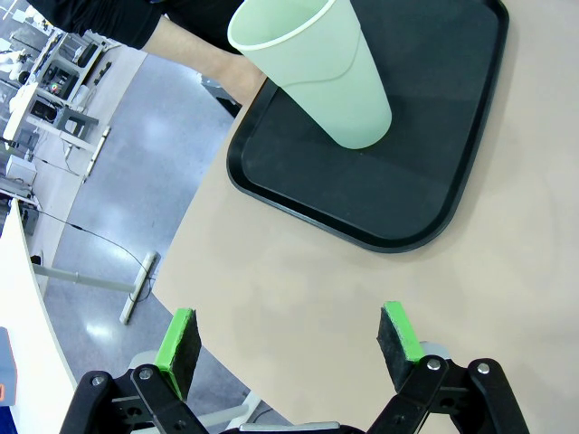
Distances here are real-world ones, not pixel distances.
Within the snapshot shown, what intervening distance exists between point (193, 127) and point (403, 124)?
6.043 feet

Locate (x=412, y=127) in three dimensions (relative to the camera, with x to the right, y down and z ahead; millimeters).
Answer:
(117, -89, 285)

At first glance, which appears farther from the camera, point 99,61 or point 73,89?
point 99,61

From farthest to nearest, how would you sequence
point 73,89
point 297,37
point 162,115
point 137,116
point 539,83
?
point 73,89 → point 137,116 → point 162,115 → point 539,83 → point 297,37

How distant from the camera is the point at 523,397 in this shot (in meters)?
0.177

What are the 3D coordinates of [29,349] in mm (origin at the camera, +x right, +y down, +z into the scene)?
(-694, 341, 629)

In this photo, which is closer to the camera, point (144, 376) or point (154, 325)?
point (144, 376)

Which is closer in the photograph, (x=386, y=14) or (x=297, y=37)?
(x=297, y=37)

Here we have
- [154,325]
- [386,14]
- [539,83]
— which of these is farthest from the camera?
[154,325]

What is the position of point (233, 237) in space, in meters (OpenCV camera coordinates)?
(-0.061, 0.017, 0.358)

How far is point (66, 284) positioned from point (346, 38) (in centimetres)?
299.8

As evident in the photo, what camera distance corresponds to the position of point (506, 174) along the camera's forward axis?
0.765ft

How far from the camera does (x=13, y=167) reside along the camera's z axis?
3367 mm

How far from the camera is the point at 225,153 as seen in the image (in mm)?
399

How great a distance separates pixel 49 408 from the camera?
516mm

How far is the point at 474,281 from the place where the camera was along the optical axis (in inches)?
8.91

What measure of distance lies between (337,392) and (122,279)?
1989 mm

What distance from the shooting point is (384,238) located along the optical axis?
27.2cm

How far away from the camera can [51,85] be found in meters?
2.952

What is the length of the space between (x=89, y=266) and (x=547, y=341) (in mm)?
2659

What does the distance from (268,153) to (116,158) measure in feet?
8.092

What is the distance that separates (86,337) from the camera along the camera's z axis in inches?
78.66

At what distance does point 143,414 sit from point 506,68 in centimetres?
38.1
